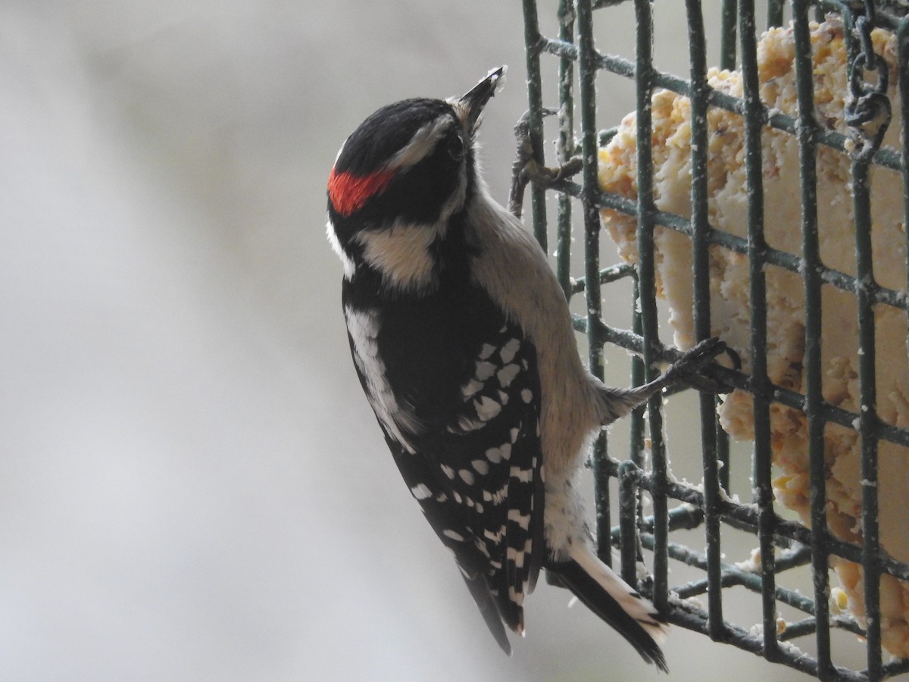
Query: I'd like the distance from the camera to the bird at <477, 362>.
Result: 37.2 cm
